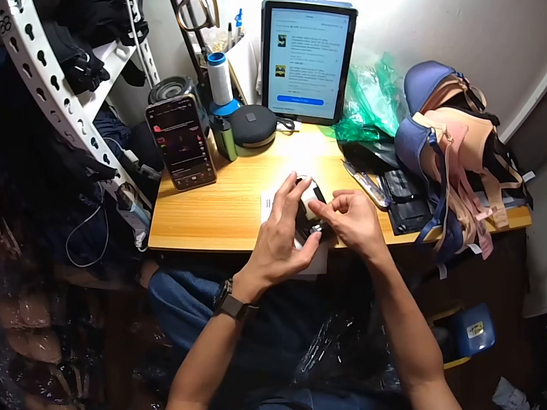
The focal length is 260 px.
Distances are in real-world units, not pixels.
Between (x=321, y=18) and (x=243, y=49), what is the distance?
16.4cm

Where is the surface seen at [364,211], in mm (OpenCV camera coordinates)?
(114, 9, 318)

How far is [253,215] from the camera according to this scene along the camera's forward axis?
422 mm

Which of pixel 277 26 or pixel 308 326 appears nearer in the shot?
pixel 277 26

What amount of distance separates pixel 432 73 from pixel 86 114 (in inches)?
23.24

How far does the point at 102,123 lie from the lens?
21.49 inches

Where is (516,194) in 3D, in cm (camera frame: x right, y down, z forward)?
(52.9, -1.3, 39.0)

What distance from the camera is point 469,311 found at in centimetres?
55.2

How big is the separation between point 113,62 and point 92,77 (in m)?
0.112

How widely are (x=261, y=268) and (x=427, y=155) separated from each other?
303 millimetres

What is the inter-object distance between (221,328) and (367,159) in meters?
0.370

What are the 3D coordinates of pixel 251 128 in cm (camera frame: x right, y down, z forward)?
(-4.0, -13.6, 45.5)

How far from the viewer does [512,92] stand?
48.9 cm

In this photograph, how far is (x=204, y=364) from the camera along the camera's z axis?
0.905 feet

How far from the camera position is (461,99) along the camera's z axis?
1.335 ft

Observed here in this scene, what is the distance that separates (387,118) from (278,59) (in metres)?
0.235

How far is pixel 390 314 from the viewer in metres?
0.285

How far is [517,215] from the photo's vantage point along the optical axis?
1.253 ft

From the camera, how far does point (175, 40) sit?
1.564 ft

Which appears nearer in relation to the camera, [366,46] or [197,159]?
[197,159]
